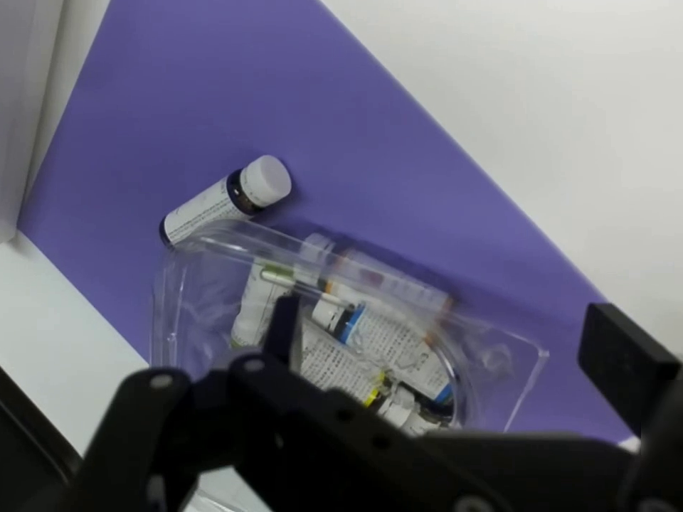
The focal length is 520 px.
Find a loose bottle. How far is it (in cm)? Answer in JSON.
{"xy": [227, 198], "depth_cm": 25.0}
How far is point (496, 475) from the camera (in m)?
0.086
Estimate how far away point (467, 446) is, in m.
0.093
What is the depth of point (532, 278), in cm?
23.2
